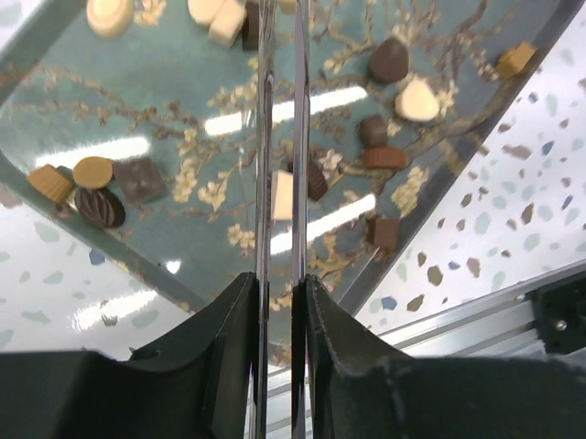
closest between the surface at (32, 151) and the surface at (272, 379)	The surface at (32, 151).
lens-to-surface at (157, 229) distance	10.5 inches.
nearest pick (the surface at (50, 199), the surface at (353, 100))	The surface at (50, 199).
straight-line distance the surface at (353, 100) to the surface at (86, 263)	9.5 inches.
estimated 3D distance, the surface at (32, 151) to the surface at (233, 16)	6.6 inches.
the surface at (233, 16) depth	9.5 inches.
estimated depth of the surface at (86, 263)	10.4 inches.
